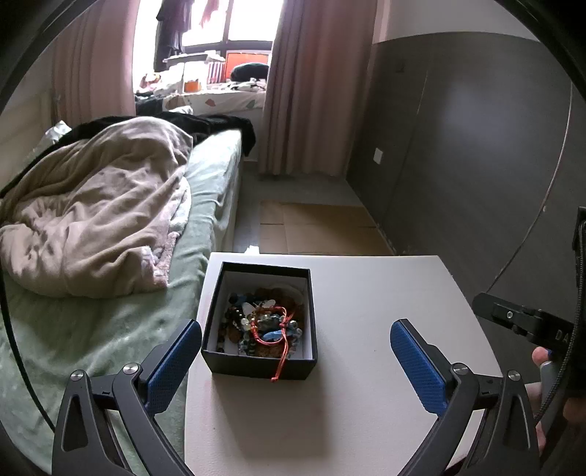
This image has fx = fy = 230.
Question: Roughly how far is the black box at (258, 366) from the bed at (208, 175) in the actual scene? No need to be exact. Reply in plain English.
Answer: They're about 21 inches apart.

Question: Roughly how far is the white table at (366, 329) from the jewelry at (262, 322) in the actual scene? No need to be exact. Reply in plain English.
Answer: They're about 5 inches apart.

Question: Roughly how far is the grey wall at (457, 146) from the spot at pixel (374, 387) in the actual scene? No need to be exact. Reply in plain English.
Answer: They're about 34 inches apart.

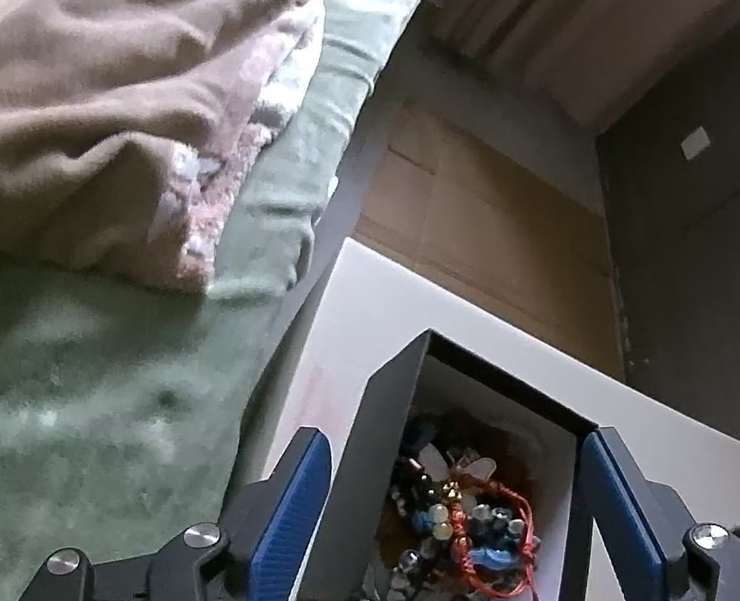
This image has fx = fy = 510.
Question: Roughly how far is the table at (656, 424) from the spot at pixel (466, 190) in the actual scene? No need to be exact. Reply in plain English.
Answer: They're about 34 inches apart.

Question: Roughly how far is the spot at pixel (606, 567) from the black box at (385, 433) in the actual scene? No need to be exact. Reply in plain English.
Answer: They're about 7 inches apart.

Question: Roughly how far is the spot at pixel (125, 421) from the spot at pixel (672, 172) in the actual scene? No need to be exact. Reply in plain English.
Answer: They're about 54 inches apart.

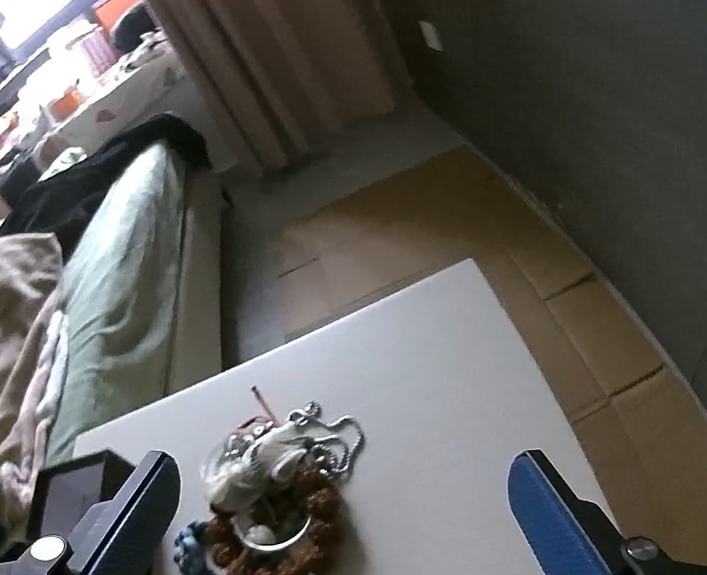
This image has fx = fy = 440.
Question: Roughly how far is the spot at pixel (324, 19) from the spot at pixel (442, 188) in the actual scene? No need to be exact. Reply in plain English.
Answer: They're about 28 inches apart.

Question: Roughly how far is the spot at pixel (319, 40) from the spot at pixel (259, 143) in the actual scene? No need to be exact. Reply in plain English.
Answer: They're about 17 inches apart.

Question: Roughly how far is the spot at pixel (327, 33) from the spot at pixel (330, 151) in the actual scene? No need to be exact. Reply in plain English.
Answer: They're about 18 inches apart.

